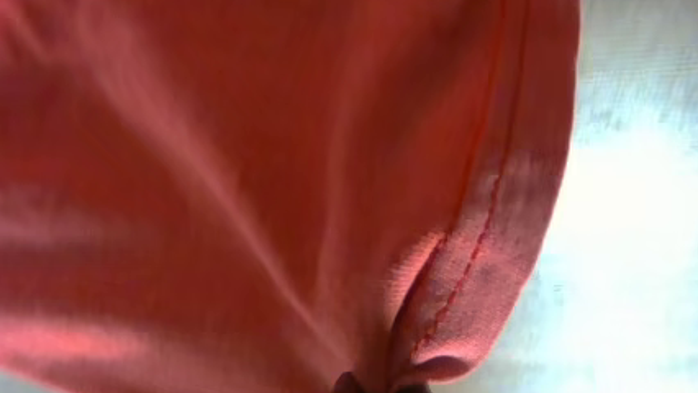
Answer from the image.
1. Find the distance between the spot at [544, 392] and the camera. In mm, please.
The spot at [544, 392] sits about 273 millimetres away.
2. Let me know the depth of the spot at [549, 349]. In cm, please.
25.4 centimetres.
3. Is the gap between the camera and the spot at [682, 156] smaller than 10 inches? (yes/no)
Yes.
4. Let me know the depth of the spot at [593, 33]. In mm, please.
The depth is 169 millimetres.
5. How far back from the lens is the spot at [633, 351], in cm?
Roughly 25.1 centimetres.
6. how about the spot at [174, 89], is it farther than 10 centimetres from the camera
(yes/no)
Yes.
